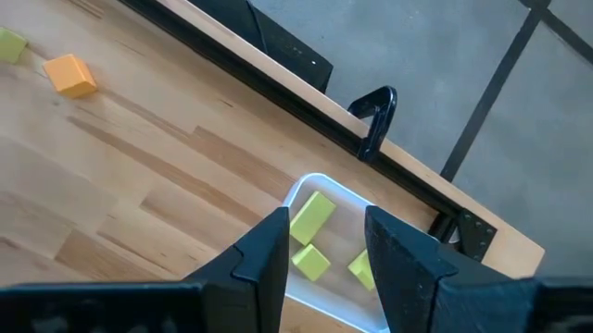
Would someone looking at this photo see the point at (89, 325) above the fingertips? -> Nope.
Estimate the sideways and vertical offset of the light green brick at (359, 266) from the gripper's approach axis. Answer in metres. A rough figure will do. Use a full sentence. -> To line the gripper up with the light green brick at (359, 266) in its own frame, it should move 0.06 metres to the right and 0.20 metres down.
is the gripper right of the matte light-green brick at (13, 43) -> yep
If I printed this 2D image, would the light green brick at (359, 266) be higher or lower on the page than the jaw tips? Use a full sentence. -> In the 2D image, the light green brick at (359, 266) appears lower than the jaw tips.
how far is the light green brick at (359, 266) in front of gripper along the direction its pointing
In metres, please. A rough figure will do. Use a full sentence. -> Along the tool axis, the light green brick at (359, 266) sits beyond the tool tip by 0.22 metres.
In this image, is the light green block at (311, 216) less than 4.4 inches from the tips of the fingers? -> nope
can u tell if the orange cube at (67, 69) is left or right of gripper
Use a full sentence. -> Aligning the TCP with the orange cube at (67, 69) requires a shift to the left.
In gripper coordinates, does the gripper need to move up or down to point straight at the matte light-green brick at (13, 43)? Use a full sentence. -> For pointing at the matte light-green brick at (13, 43), the required vertical shift in the tool frame is up.
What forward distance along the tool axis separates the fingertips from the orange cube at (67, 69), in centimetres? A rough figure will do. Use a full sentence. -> The forward distance from the fingertips along the gripper's pointing direction to the orange cube at (67, 69) is 21 centimetres.
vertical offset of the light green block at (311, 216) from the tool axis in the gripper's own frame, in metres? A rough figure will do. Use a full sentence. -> The TCP, moving up or down in gripper coordinates to center on the light green block at (311, 216), needs to go 0.13 metres down.
